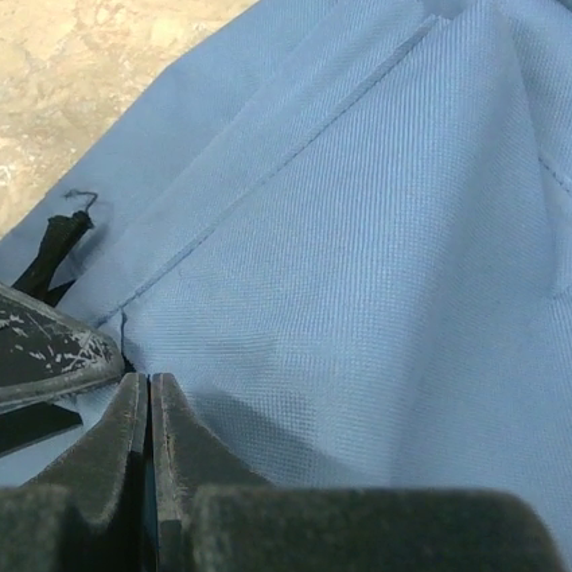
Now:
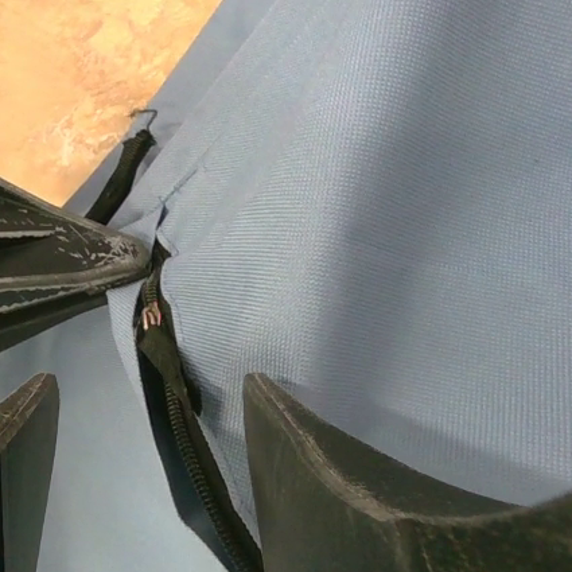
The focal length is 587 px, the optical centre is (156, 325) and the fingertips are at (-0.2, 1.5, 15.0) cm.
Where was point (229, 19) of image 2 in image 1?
[166, 103]
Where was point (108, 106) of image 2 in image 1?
out of view
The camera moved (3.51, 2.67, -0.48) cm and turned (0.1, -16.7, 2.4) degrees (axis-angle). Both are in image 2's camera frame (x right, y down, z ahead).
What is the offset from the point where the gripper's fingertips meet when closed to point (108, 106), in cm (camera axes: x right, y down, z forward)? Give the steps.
In image 1: out of view, so can't triangulate
Depth by eye ≈ 36.0 cm
Right of the camera = (x - centre x) × depth / focal length = (108 - 156) × 36.0 / 587 = -2.9 cm
Down from the camera = (y - centre y) × depth / focal length = (106 - 325) × 36.0 / 587 = -13.4 cm
From the fingertips = (right, down, depth) - fingertips = (-2.9, -13.4, 36.0) - (-0.2, 1.5, 15.0) = (-2.7, -14.9, 21.0) cm
Between the fingers? no
